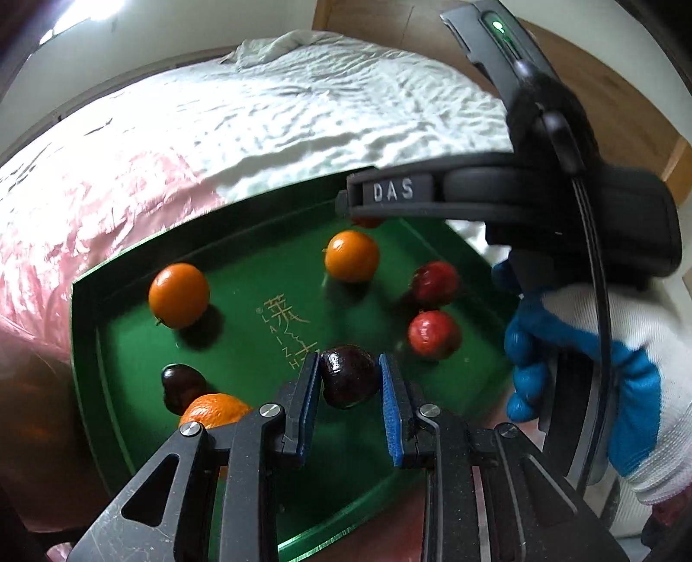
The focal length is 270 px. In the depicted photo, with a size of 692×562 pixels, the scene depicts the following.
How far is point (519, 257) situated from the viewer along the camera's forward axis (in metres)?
0.087

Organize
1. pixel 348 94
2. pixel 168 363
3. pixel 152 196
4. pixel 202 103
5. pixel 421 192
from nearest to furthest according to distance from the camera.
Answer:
pixel 421 192
pixel 168 363
pixel 152 196
pixel 202 103
pixel 348 94

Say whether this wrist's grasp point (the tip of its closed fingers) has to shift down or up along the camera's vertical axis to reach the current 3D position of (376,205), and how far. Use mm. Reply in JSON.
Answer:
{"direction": "up", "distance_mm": 64}

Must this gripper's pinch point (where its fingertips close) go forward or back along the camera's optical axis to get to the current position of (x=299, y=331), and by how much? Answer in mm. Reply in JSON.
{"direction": "forward", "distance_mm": 37}

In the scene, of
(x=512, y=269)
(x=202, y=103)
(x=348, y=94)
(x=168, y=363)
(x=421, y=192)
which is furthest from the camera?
(x=348, y=94)

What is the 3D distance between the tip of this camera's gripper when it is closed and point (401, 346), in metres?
0.056

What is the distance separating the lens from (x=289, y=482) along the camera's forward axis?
0.114 meters

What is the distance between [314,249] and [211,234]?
85 millimetres

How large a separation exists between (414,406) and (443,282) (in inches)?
4.40

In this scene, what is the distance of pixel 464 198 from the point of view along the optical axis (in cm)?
6.1

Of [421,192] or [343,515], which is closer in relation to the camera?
[421,192]

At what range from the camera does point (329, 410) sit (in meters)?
0.142

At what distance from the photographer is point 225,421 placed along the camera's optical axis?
0.099 m

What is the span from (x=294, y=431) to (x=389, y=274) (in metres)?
0.155

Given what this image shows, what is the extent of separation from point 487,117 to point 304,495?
659 millimetres

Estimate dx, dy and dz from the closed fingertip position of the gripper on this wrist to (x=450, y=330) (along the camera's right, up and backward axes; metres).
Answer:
(0.064, 0.011, -0.024)

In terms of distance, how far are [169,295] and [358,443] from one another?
13.8 centimetres

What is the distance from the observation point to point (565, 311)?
66 mm

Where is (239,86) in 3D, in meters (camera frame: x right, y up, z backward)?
(-0.249, 0.474, -0.439)

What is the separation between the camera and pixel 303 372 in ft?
0.333

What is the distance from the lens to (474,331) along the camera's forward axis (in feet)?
0.625

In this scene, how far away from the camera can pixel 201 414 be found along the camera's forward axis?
0.319 feet

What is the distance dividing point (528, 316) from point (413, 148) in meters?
0.316

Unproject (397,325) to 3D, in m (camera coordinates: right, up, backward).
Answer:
(0.035, -0.024, -0.183)

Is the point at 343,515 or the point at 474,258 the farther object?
the point at 474,258

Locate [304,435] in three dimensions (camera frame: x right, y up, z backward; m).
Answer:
(-0.013, -0.044, -0.073)
